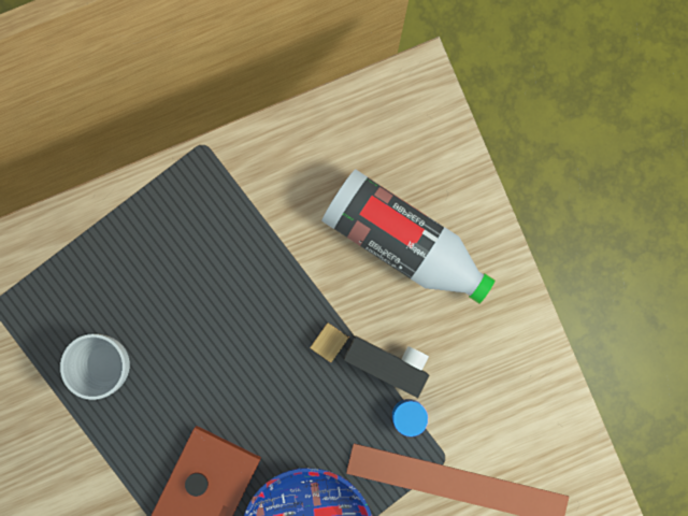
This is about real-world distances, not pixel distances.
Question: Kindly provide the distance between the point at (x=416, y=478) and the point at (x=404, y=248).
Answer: around 10 inches

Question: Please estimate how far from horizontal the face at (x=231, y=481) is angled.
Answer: around 0 deg

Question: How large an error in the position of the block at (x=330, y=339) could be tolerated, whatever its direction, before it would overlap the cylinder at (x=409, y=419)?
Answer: around 3 inches

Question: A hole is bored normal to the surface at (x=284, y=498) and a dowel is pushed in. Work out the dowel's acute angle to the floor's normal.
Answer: around 28 deg

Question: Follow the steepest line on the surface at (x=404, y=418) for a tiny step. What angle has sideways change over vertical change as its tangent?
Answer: around 90 deg

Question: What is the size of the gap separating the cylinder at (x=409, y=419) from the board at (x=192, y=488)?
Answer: around 6 inches

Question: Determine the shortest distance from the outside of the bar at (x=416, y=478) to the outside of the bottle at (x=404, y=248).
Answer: around 7 inches

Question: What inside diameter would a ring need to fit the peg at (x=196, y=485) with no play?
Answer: around 1 inch

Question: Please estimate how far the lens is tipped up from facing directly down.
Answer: around 3 deg

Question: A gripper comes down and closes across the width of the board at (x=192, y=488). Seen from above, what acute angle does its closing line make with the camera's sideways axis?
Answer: around 26 deg

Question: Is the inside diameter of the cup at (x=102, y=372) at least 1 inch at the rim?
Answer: yes

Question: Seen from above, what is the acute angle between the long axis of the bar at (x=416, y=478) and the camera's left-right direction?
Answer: around 14 deg

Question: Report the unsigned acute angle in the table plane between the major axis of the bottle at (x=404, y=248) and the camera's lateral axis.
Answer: around 33 deg

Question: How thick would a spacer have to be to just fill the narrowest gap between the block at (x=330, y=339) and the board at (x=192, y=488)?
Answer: around 5 inches

